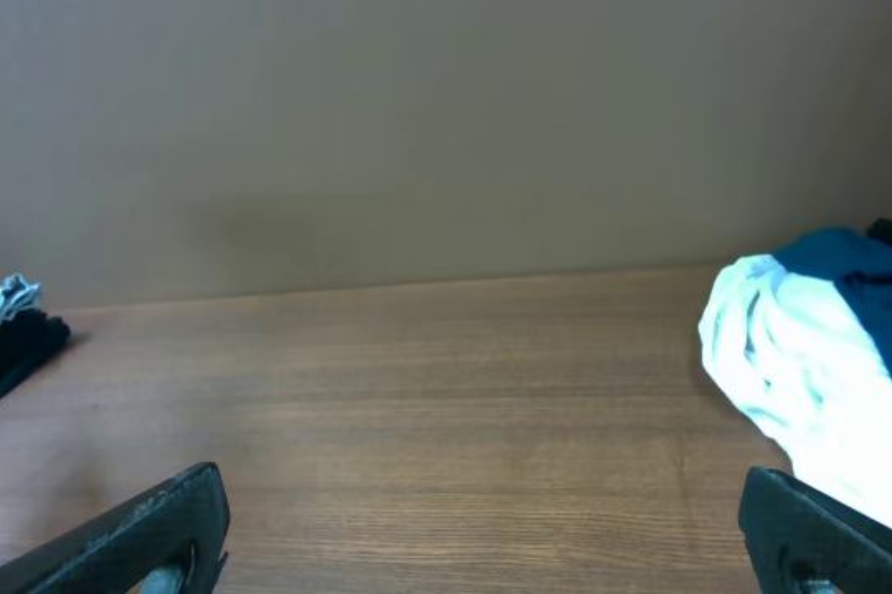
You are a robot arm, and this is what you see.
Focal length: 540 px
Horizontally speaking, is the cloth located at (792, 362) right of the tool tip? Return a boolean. true
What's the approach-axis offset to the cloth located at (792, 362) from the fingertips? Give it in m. 0.263 meters
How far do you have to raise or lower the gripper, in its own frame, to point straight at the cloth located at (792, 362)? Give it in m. 0.134 meters down
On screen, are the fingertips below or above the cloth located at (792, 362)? below
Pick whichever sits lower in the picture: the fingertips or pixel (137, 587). pixel (137, 587)
